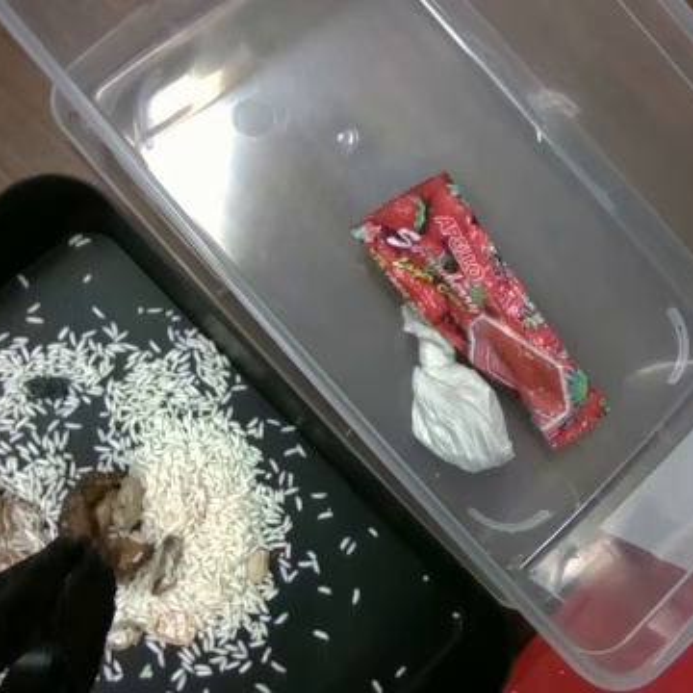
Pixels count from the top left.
[request] Guess how far the red snack wrapper is from the lens. [meters] Format: JSON
[reply] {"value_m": 0.280}
[request] In this picture, how far from the camera is the black tray (meters)? Format: JSON
[reply] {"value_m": 0.277}
[request] What's the biggest dimension of the red snack wrapper (meters)? Format: JSON
[reply] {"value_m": 0.134}
